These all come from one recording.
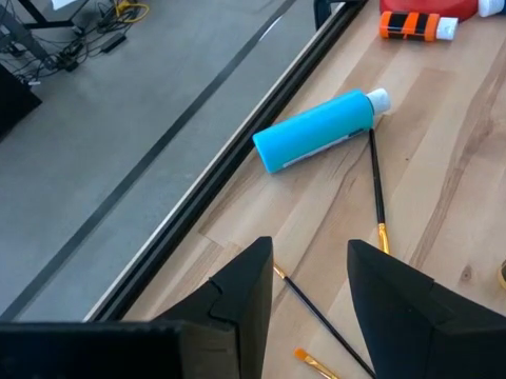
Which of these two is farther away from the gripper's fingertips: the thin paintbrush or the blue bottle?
blue bottle
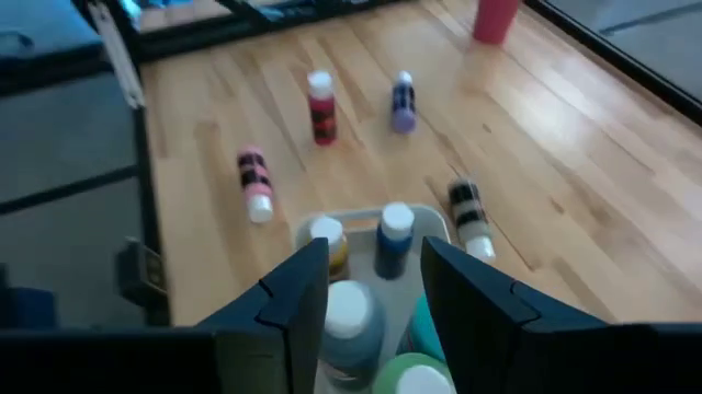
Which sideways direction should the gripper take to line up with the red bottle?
left
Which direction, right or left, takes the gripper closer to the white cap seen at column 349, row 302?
left
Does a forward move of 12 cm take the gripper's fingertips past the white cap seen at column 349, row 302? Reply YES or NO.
YES.
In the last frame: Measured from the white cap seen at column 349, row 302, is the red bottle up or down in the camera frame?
up
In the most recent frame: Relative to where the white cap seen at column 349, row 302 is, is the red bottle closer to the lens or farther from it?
farther
